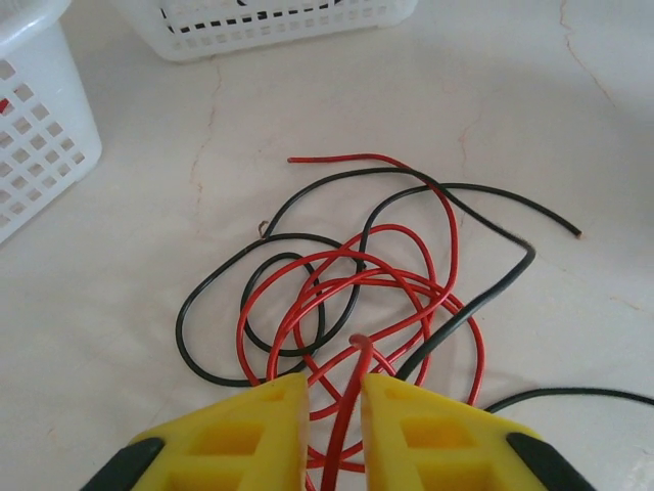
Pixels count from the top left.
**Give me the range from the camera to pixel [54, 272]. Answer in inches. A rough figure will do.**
9

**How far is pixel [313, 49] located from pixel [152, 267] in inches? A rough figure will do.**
8

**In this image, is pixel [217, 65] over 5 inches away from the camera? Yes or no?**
yes

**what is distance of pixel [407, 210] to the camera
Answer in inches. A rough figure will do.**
9

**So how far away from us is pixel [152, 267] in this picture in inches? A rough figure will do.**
9

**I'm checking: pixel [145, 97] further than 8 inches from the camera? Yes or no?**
yes

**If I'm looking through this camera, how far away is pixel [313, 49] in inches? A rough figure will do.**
12

